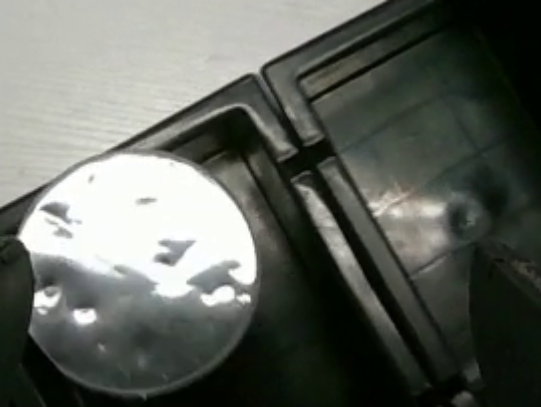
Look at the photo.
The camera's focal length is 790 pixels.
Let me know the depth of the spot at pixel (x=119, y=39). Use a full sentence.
Seen from the camera, the spot at pixel (x=119, y=39) lies at a depth of 34.1 centimetres.
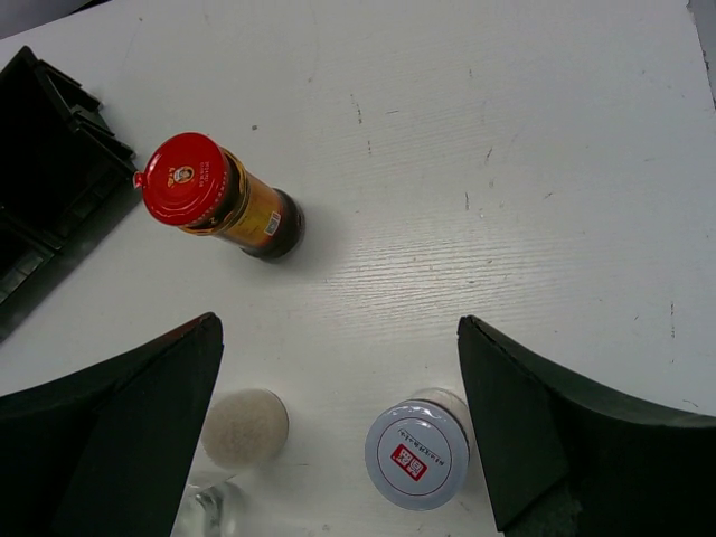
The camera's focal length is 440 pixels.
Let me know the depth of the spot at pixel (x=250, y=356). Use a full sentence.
Seen from the camera, the spot at pixel (x=250, y=356) lies at a depth of 40.6 centimetres.
